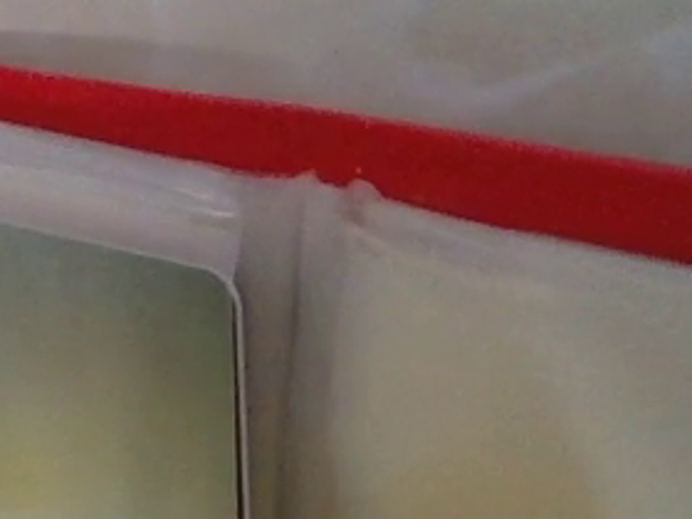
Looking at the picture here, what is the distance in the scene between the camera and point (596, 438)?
7.2 cm

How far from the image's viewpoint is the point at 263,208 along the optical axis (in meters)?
0.085

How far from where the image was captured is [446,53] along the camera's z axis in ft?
0.256

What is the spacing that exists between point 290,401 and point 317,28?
0.032 metres

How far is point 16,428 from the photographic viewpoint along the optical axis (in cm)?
11.1

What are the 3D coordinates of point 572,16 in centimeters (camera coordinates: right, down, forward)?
(1.6, -1.7, 7.3)

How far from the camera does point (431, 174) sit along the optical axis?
7.8 cm

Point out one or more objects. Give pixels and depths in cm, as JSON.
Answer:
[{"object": "grey card", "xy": [77, 409], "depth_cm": 10.5}]

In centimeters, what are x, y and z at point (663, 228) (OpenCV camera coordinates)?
(2.1, -0.2, 7.0)

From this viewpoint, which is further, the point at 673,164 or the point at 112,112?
the point at 112,112

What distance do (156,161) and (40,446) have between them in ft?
0.130

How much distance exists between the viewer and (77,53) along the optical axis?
0.325ft

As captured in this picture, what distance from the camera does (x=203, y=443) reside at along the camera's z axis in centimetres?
9.5

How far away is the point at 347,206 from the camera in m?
0.080

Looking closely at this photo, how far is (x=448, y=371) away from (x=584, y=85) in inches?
0.91

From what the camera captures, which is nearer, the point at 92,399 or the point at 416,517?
the point at 416,517
